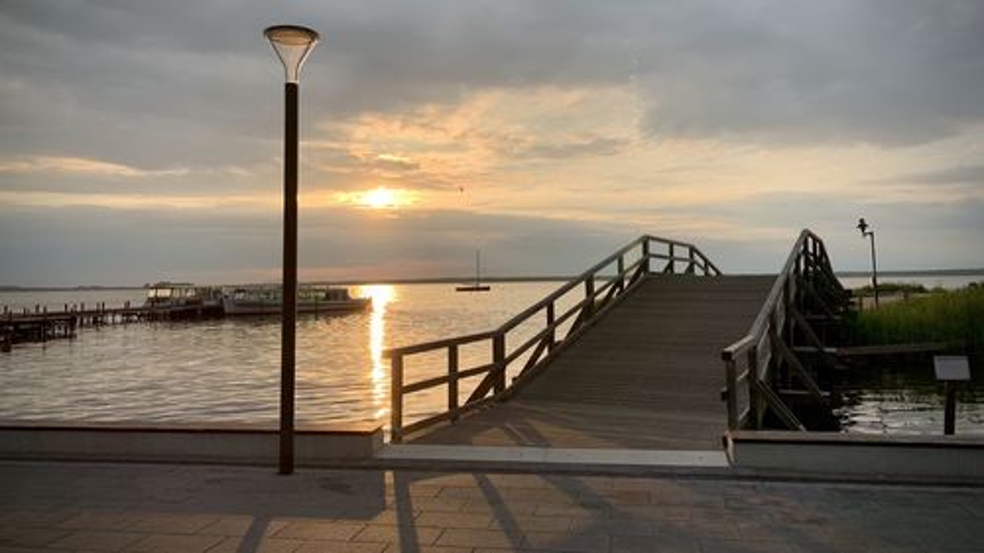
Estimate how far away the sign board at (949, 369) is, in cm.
696.9
